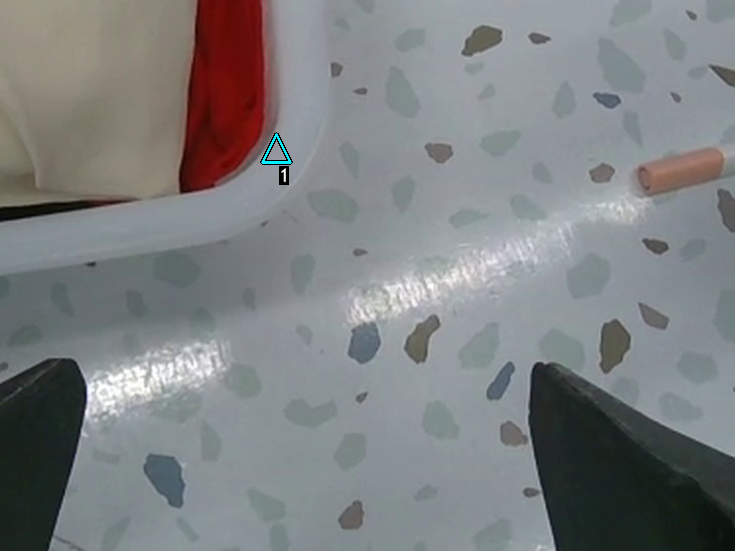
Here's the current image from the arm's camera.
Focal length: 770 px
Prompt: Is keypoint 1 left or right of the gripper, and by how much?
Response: Left: 0.9 cm

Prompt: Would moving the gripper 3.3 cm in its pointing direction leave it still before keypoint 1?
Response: Yes

